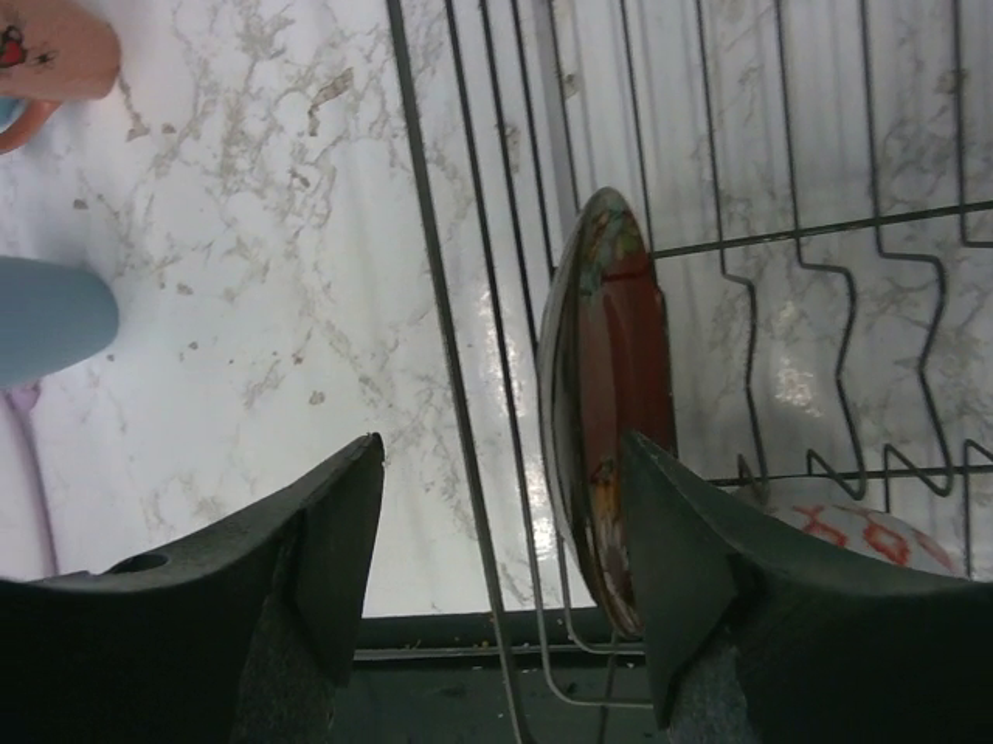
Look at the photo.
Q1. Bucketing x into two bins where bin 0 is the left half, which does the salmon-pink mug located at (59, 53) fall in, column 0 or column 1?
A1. column 0

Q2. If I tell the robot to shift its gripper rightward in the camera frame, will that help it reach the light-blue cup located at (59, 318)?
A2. no

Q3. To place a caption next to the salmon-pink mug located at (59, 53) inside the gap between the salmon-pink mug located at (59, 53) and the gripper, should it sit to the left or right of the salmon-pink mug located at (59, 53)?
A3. right

